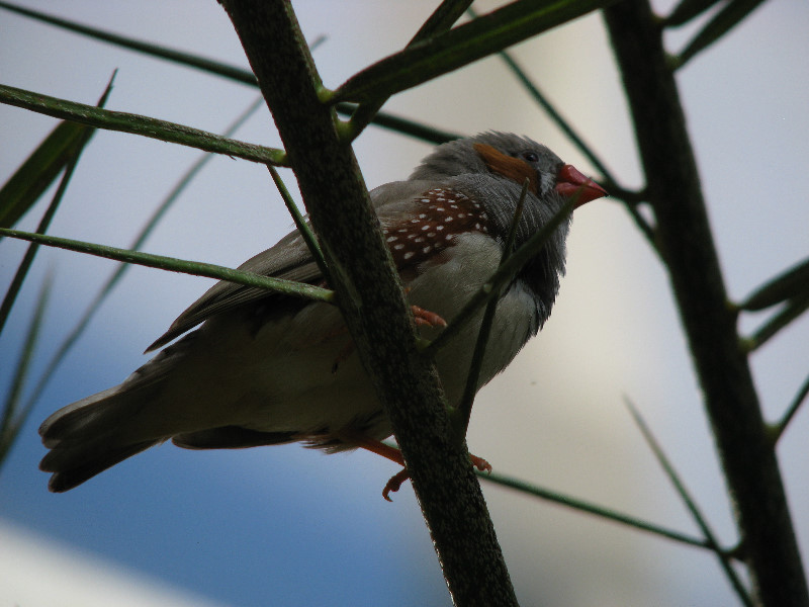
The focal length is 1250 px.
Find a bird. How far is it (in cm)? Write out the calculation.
Position in the image: (310, 342)
Opposite edges: (52, 480), (598, 184)
Size in pixels = √((598 − 52)² + (480 − 184)²) = 621 px
Physical size ≈ 10.3 cm
Depth = focal length × physical size ÷ size in pixels = 1250 × 10.3 ÷ 621 = 20.7 cm
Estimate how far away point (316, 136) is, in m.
0.120
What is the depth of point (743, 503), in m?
0.133
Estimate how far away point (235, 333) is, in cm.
20.3
